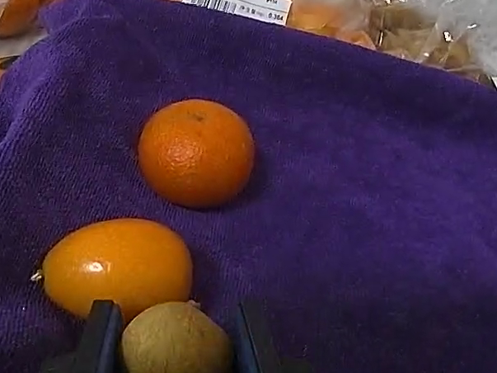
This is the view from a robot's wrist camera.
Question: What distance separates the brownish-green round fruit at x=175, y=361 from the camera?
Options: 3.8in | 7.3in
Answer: 3.8in

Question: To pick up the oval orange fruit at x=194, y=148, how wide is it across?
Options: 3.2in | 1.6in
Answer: 1.6in

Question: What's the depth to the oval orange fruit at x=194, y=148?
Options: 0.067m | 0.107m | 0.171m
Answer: 0.171m

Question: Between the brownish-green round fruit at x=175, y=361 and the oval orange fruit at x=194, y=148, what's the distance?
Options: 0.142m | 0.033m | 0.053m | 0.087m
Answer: 0.087m

